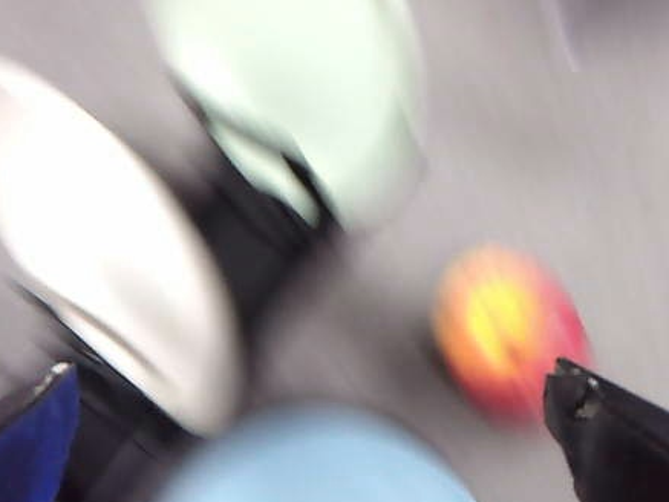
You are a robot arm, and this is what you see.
Answer this for the image: the apple at 507,329 closer to the camera than the point at 617,84?
Options: No | Yes
Yes
Is the distance from the camera to the point at 513,343 greater than the distance to the point at 550,138?
Options: No | Yes
No
Tell me the distance from the viewpoint to the point at 161,127.
Options: 273.4 centimetres | 94.4 centimetres | 160.6 centimetres | 55.4 centimetres
55.4 centimetres
Which object has the greater depth, the point at 196,274 or the point at 57,254?
Options: the point at 196,274 | the point at 57,254
the point at 57,254
How far is the point at 129,279 from where the picture was taken?
Options: 41.8 centimetres | 22.9 centimetres | 76.3 centimetres
41.8 centimetres
